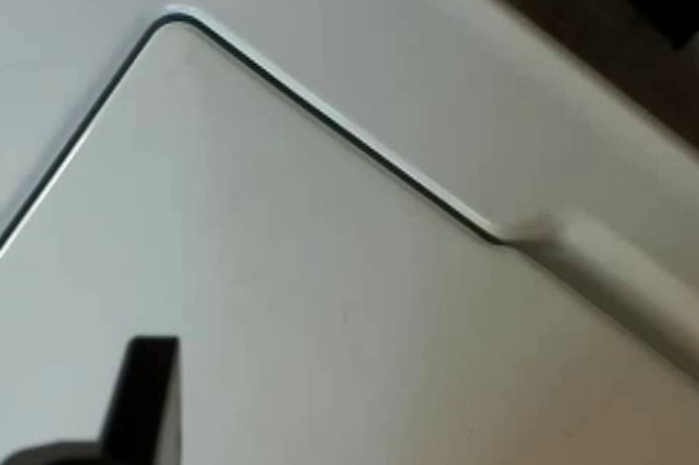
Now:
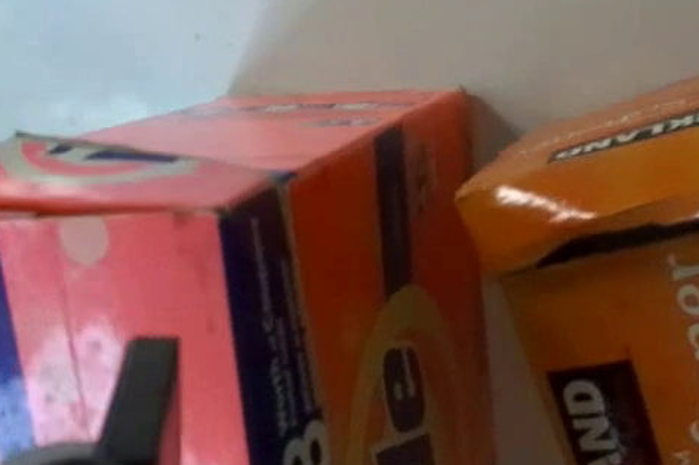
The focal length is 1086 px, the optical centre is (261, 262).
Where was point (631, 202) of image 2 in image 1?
out of view
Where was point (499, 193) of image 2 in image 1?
out of view
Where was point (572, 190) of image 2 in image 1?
out of view
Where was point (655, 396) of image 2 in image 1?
out of view
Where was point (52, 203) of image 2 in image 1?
out of view
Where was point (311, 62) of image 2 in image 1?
out of view
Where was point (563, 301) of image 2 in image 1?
out of view
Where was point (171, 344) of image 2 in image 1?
on the gripper
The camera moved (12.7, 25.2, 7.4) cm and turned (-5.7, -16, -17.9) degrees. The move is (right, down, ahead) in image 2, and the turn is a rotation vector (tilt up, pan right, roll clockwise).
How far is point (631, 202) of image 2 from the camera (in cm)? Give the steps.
Match in image 1: out of view, so can't triangulate
Depth by eye: about 25.4 cm
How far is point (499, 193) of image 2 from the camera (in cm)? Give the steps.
Match in image 1: out of view, so can't triangulate
Depth by eye: about 27.6 cm
